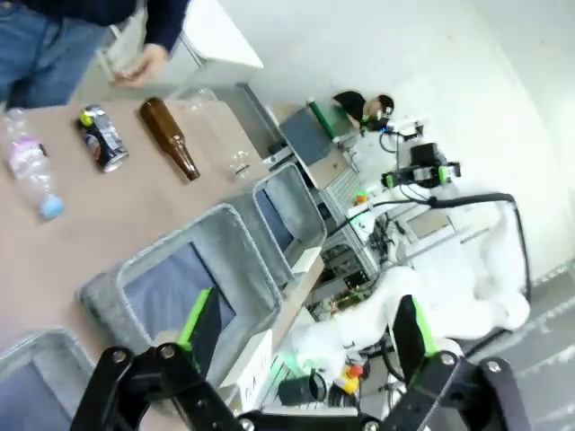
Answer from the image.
closer one? the dark can at x=103, y=139 / the spot at x=201, y=119
Format: JSON
=> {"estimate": "dark can at x=103, y=139"}
Quick one: depth of the spot at x=391, y=91? Use cm. Format: JSON
=> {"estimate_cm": 287.9}
I want to know how far the spot at x=302, y=92 is from the camera. Use cm. Format: JSON
=> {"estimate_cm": 323.5}
From where this photo was taken, how far away is the spot at x=224, y=384? Use cm. Format: JSON
=> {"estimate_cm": 42.1}
Who's closer to the camera, the spot at x=197, y=259 or the spot at x=472, y=150? Format: JSON
=> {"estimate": "spot at x=197, y=259"}
